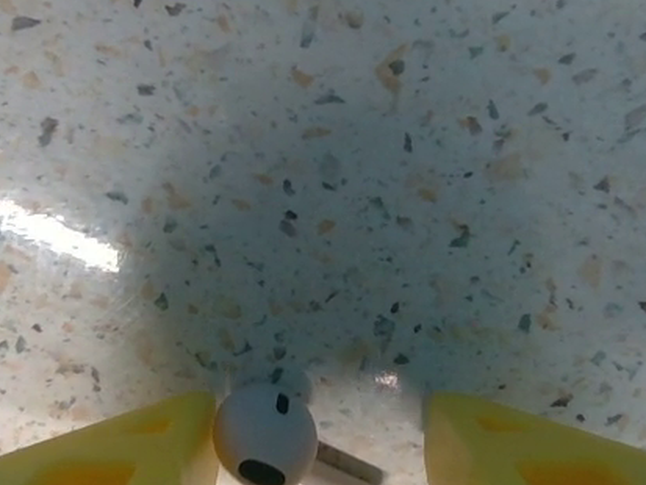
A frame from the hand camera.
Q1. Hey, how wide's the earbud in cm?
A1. 1.6 cm

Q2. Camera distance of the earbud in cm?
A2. 8.4 cm

